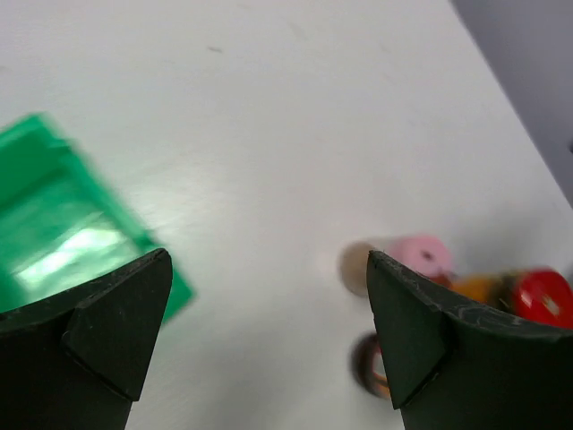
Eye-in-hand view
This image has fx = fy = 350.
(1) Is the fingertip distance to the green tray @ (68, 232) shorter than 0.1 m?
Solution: no
